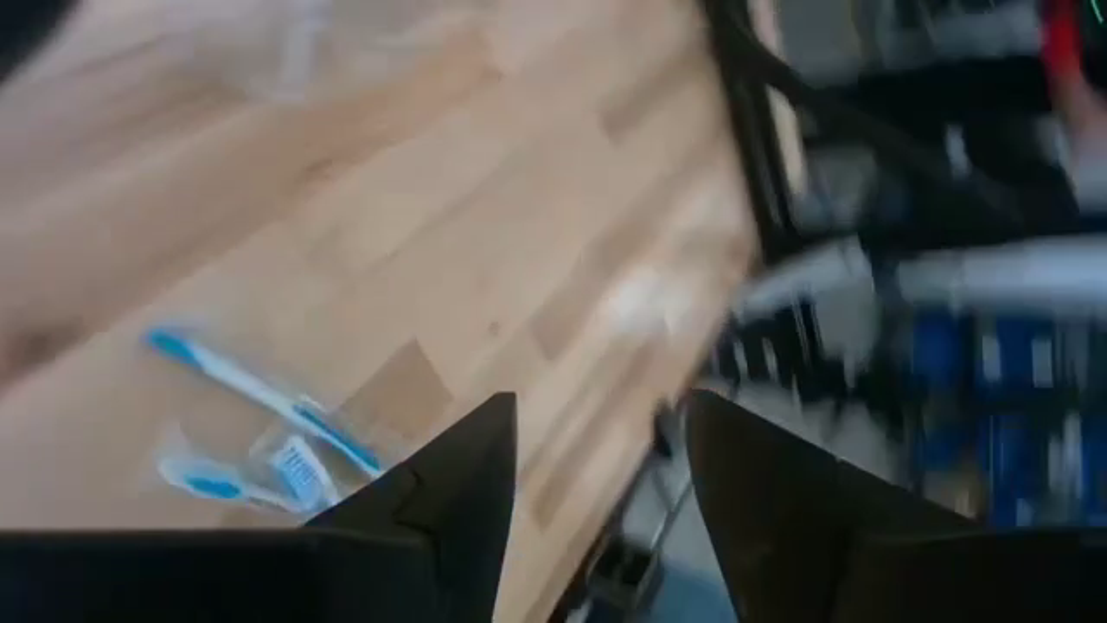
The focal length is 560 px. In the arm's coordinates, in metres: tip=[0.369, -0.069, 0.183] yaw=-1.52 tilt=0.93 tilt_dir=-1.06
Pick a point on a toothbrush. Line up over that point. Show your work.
Toothbrush: pixel (170, 343)
Where the gripper would land: (230, 368)
Offset right in the picture ≈ -0.021 m
Offset up in the picture ≈ 0.011 m
Picture right, in the arm's axes = (cos(yaw), sin(yaw)) = (cos(-1.52), sin(-1.52)) = (0.051, -0.999)
Picture up, in the arm's axes = (-sin(yaw), cos(yaw)) = (0.999, 0.051)
Move = offset right × picture right + offset up × picture up = -0.021 × (0.051, -0.999) + 0.011 × (0.999, 0.051) = (0.010, 0.022) m
Goal = tip + move = (0.369, -0.069) + (0.010, 0.022) = (0.379, -0.047) m
Distance to move = √(0.010² + 0.022²) = 0.024 m
Lined up already (within 0.02 m)? 0.024 ≥ 0.02, so no
